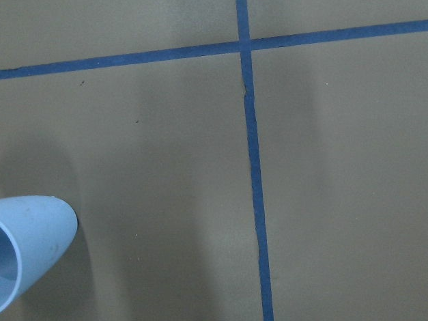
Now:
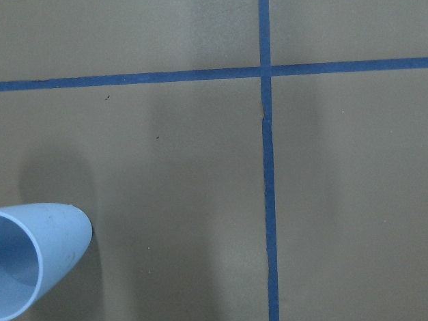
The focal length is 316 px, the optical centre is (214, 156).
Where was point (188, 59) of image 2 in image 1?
[163, 37]
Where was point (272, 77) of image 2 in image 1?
[252, 51]
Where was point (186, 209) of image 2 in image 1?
[171, 193]
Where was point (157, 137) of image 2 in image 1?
[136, 121]
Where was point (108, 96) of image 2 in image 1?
[82, 81]
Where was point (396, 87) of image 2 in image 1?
[381, 55]
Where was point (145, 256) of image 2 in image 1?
[133, 243]
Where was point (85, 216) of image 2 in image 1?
[69, 206]
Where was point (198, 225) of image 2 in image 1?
[185, 209]
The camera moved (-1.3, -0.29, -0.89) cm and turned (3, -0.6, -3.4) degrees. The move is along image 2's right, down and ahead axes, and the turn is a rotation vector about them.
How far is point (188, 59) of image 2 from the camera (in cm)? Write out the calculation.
Same point in image 1: (163, 37)
Lens distortion: small
Without the rotation = (163, 37) rotated by (-3, 0.6, 3.4) degrees = (174, 53)
Disparity in x = 174 − 188 = -14 px
Pixels from centre = 174 − 214 = -40 px
Depth = (focal length × move right − pixels from centre × move ahead) / disparity = (316 × (-1.3) − (-40) × (-0.89)) / (-14) = (-410.8 − 35.6) / (-14) = -446.4 / (-14) = 31.9 cm
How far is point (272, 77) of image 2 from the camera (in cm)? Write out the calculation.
Same point in image 1: (252, 51)
Lens distortion: small
Without the rotation = (252, 51) rotated by (-3, 0.6, 3.4) degrees = (260, 71)
Disparity in x = 260 − 272 = -12 px
Pixels from centre = 260 − 214 = 46 px
Depth = (focal length × move right − pixels from centre × move ahead) / disparity = (316 × (-1.3) − 46 × (-0.89)) / (-12) = (-410.8 − (-40.94)) / (-12) = -369.86 / (-12) = 30.8 cm
